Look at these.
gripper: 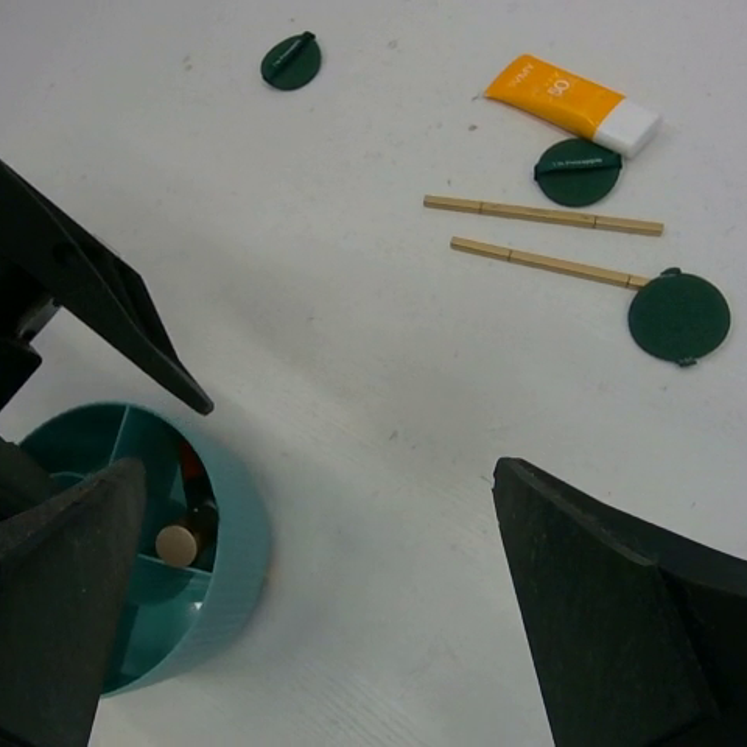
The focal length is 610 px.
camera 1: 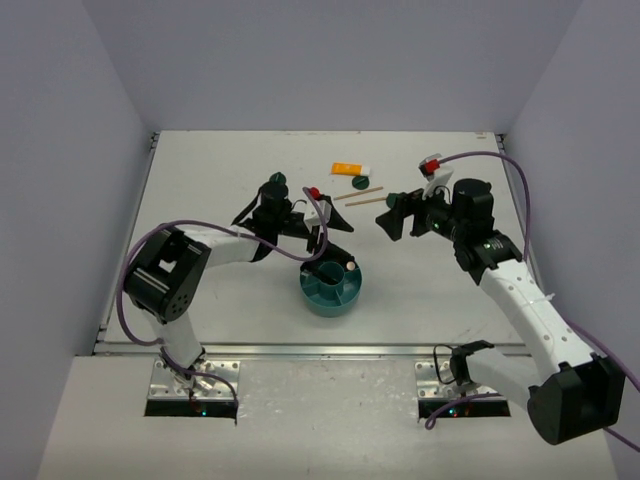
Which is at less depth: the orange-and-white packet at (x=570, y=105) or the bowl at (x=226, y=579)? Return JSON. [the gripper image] {"value": "bowl"}
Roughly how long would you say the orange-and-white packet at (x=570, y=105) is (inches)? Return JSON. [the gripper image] {"value_in": 4.6}
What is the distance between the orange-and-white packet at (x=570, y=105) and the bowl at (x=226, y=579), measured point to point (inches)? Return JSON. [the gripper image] {"value_in": 14.5}
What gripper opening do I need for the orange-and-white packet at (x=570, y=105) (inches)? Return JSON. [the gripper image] {"value_in": 1.4}
